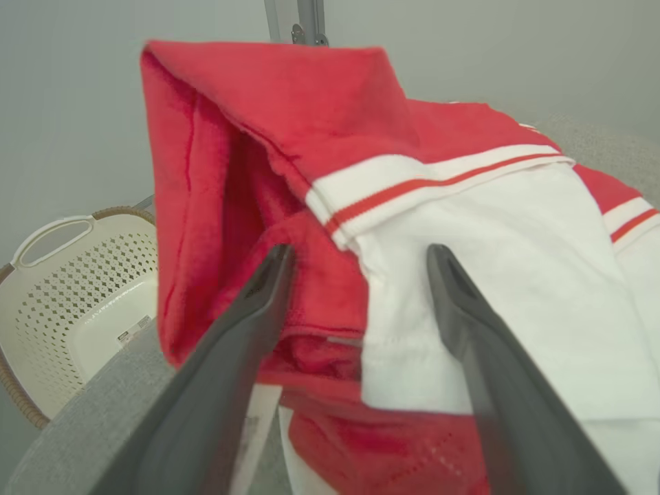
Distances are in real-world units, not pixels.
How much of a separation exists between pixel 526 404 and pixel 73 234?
63.3 cm

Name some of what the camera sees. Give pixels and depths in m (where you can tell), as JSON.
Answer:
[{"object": "cream laundry basket", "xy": [69, 288], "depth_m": 0.533}, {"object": "garment", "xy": [322, 103]}]

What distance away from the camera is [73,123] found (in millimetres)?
519

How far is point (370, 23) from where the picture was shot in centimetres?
58.8

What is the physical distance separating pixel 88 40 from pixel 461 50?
1.858 feet

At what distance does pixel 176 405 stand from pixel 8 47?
1.953 ft

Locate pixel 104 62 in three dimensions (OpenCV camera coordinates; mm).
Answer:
(-337, -278, 502)

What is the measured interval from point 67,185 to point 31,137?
90mm

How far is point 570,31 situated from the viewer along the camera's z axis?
0.433 meters

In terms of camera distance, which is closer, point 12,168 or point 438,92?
point 12,168

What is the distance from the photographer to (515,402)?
0.204 ft

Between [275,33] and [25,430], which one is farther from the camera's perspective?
[275,33]

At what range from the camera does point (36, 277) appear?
49.4 cm

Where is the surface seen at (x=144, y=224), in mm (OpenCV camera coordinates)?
(-298, -38, 558)

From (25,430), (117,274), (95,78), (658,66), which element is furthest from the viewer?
(117,274)

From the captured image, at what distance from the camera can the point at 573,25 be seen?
42.8 centimetres

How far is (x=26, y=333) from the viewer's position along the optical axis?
1.539ft

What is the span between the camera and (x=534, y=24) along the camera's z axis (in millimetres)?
452
